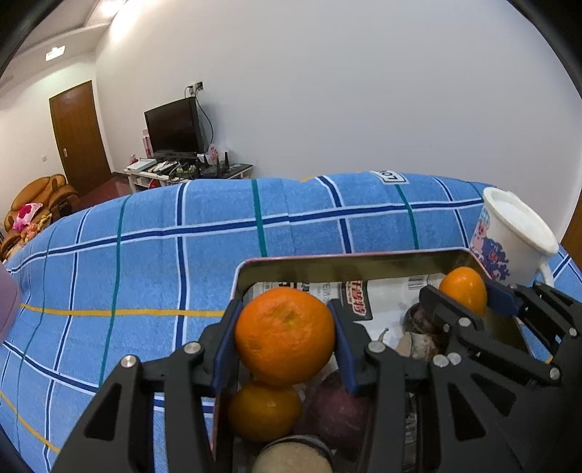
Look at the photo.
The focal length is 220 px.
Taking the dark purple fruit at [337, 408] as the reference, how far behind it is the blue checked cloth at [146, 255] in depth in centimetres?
11.5 centimetres.
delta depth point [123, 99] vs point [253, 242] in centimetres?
Roughly 159.5 centimetres.
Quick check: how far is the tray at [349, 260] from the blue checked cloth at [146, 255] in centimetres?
Roughly 18.8 centimetres.
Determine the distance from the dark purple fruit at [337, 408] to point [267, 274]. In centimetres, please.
I get 10.8 centimetres.
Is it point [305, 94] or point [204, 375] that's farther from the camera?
It's point [305, 94].
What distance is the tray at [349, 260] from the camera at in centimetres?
15.9 centimetres, roughly.
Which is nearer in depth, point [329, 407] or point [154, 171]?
Pretty sure it's point [329, 407].
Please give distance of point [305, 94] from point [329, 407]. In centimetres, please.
125.0 centimetres
